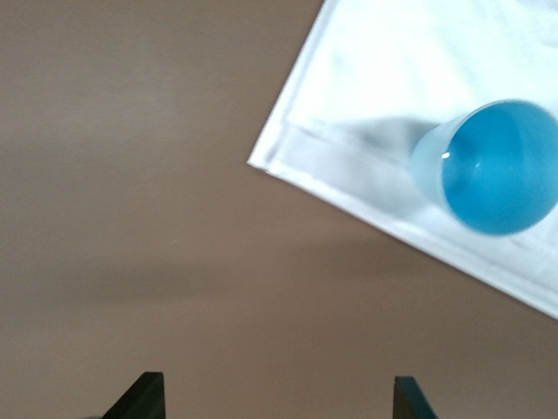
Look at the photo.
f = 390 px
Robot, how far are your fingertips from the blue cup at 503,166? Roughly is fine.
217 mm
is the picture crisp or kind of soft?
a bit soft and blurry
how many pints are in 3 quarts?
6 pints
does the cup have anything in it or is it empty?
it looks empty
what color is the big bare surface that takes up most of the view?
brown
